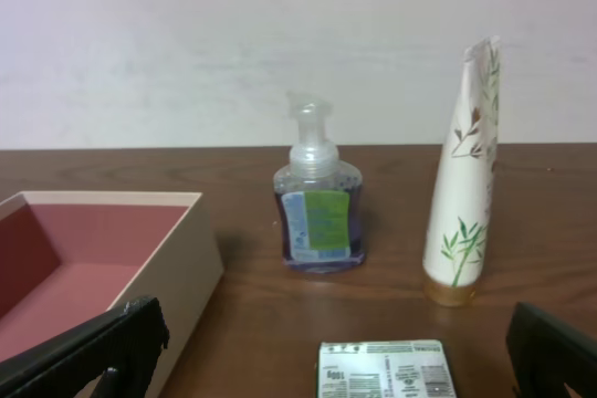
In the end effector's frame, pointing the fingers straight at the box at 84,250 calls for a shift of 262 millimetres to the left and 136 millimetres down.
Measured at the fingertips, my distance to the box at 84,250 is 383 millimetres.
